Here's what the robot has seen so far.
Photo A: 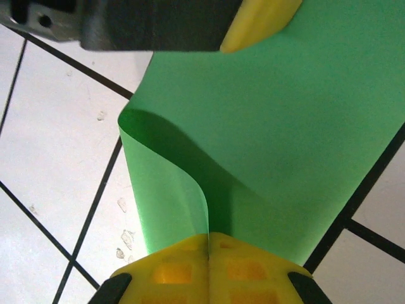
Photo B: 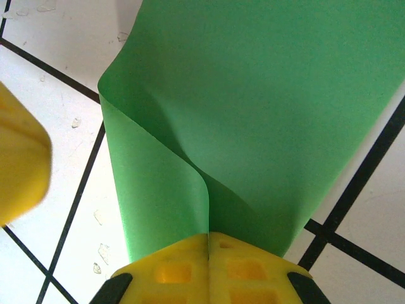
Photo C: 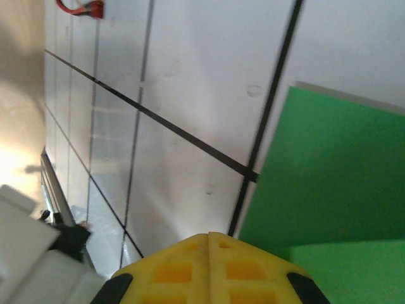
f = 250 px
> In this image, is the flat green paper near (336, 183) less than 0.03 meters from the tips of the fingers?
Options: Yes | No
No
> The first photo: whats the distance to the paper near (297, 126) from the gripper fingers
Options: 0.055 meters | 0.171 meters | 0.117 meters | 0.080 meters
0.055 meters
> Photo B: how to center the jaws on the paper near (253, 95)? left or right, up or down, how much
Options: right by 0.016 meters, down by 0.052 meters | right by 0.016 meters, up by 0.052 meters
right by 0.016 meters, up by 0.052 meters
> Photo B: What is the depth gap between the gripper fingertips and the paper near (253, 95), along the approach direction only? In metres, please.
0.019 meters.
